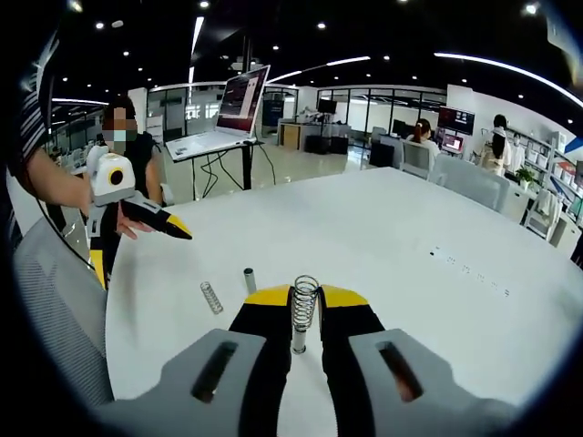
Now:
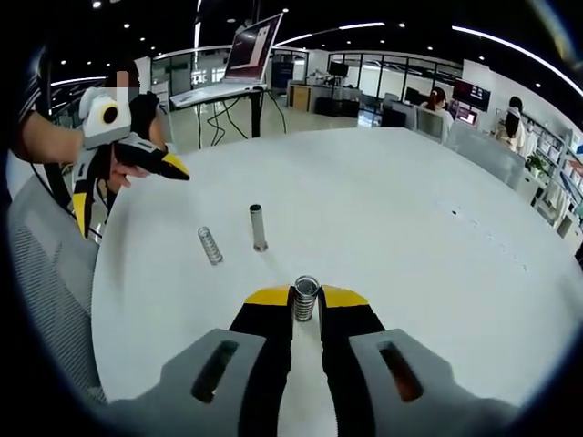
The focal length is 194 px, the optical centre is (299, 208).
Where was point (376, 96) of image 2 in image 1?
[364, 130]
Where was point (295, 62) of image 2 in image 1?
[285, 99]
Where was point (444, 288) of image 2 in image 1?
[416, 326]
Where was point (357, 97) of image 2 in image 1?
[346, 134]
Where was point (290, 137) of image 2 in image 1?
[280, 188]
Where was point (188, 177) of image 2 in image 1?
[190, 237]
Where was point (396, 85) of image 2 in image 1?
[383, 117]
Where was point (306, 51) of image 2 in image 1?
[296, 88]
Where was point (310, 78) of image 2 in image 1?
[299, 116]
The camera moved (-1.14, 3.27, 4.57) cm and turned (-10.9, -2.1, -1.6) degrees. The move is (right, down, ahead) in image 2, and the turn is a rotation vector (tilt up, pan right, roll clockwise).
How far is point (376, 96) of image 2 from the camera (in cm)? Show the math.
Match in image 1: (364, 130)
Lens distortion: too large to triangulate
Depth by eye ≈ 445.3 cm
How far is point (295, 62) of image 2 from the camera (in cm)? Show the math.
Match in image 1: (285, 99)
Lens distortion: too large to triangulate
Depth by eye ≈ 453.7 cm
